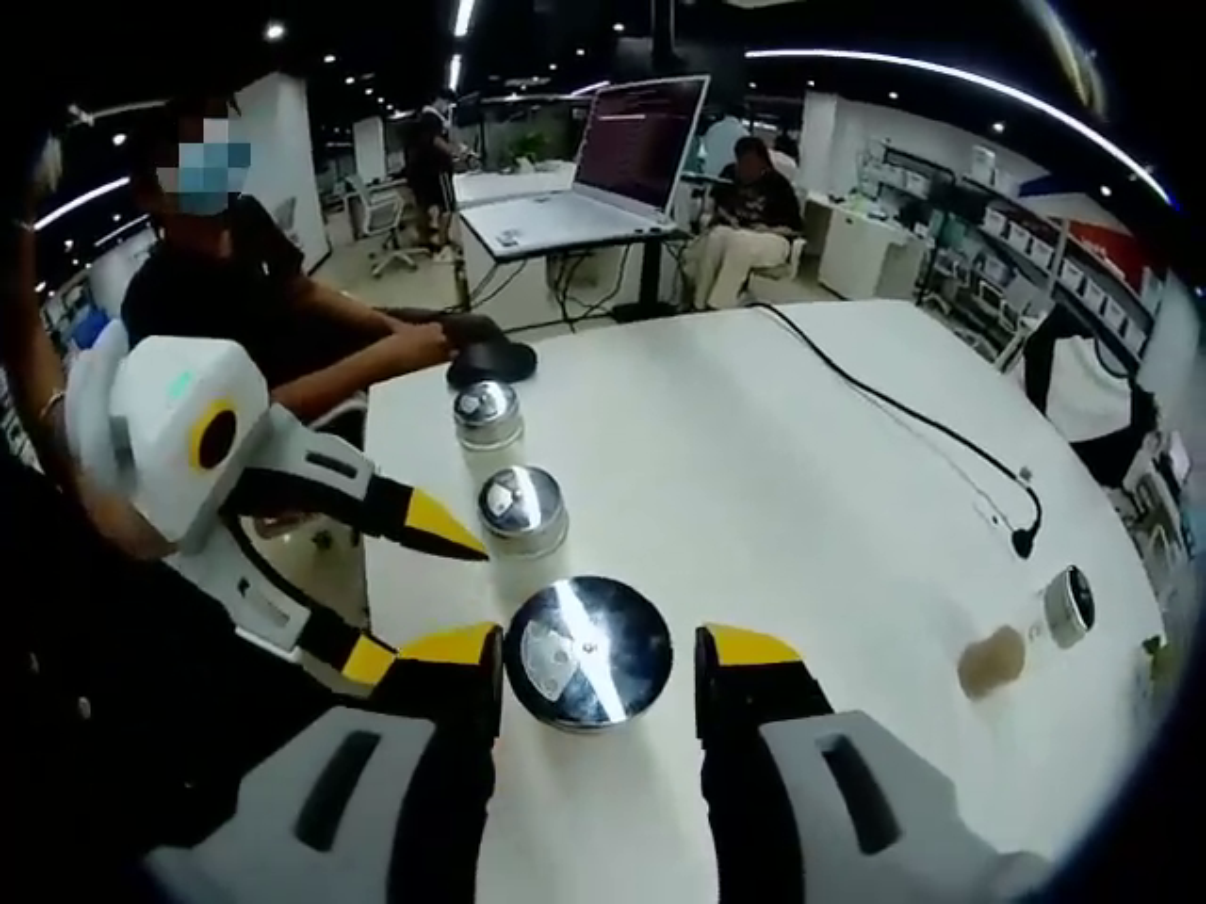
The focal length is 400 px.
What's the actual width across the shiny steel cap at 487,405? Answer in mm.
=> ~43 millimetres.
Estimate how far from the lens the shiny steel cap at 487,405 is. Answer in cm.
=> ~25.0 centimetres.
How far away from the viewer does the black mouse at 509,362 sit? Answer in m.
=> ~0.414 metres.
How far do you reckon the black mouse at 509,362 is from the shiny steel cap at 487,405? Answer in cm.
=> ~17.9 centimetres.
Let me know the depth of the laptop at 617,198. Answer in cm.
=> ~57.0 centimetres.
